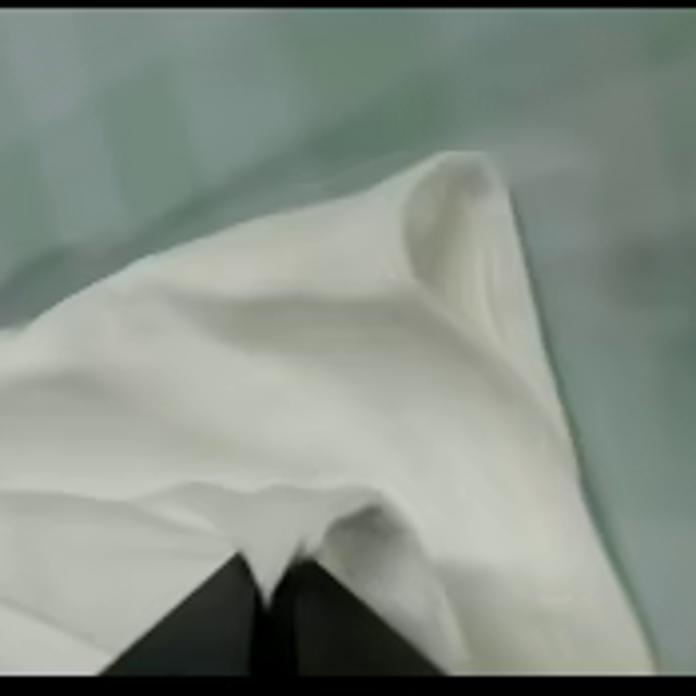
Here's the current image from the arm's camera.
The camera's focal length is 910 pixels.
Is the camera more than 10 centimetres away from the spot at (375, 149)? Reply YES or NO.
YES
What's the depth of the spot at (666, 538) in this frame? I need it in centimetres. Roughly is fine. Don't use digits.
nineteen centimetres
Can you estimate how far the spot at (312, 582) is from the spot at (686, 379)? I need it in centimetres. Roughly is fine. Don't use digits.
eight centimetres
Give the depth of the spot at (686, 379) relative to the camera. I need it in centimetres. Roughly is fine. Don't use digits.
seventeen centimetres
